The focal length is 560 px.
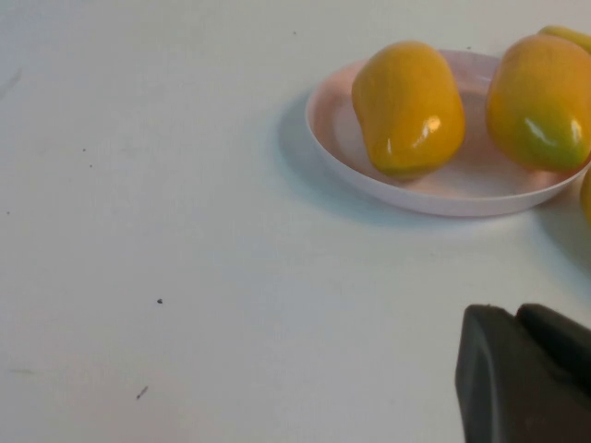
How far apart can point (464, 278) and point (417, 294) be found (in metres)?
0.028

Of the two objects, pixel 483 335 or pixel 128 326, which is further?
pixel 128 326

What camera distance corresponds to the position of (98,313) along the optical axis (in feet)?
0.922

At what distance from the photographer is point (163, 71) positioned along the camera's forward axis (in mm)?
468

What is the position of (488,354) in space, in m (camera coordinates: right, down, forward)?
(0.031, 0.020, 0.090)

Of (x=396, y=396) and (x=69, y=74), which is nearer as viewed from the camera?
(x=396, y=396)

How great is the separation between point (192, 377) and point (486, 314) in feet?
0.572

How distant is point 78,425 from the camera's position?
0.237 m

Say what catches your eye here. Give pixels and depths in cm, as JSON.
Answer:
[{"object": "pink plate", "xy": [336, 139], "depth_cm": 37.4}]

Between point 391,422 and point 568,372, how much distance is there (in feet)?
0.521

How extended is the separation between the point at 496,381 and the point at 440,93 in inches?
10.12

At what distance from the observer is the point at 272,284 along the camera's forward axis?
290mm

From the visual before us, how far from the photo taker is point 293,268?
0.977 feet

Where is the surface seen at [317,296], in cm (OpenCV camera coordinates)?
(1.3, 3.4, 28.3)

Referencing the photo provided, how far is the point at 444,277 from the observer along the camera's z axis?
0.947 ft

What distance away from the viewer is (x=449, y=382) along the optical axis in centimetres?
24.5

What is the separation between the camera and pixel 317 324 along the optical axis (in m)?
0.270

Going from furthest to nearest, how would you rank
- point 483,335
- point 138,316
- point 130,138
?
point 130,138 → point 138,316 → point 483,335
